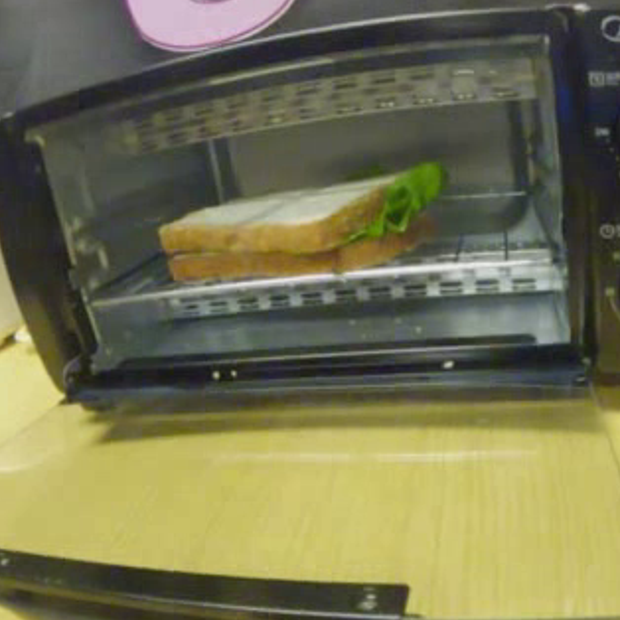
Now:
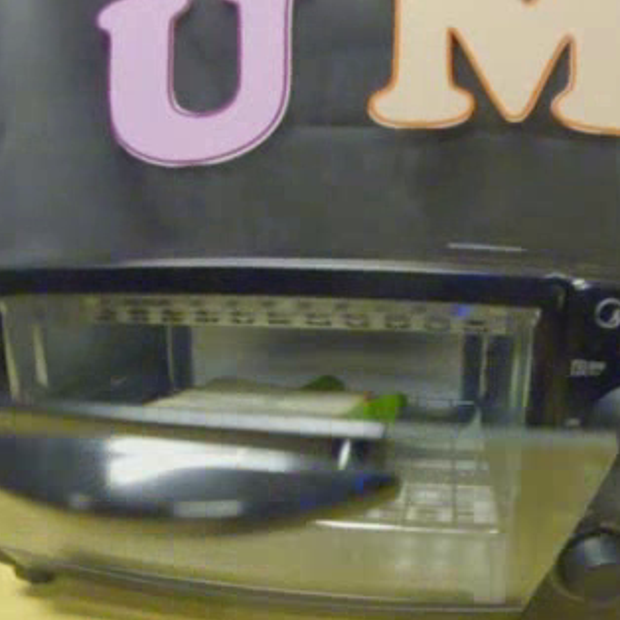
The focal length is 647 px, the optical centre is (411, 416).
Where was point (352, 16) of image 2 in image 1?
out of view
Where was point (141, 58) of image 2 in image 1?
out of view
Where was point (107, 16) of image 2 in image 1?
out of view
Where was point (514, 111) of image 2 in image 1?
out of view
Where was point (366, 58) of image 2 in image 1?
out of view
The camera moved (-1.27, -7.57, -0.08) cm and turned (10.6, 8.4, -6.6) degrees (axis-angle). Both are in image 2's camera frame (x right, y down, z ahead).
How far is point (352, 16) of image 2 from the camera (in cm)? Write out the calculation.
Match in image 1: out of view, so can't triangulate
Estimated depth ≈ 61.2 cm
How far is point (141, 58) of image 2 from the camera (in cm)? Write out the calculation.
Match in image 1: out of view, so can't triangulate
Estimated depth ≈ 65.9 cm
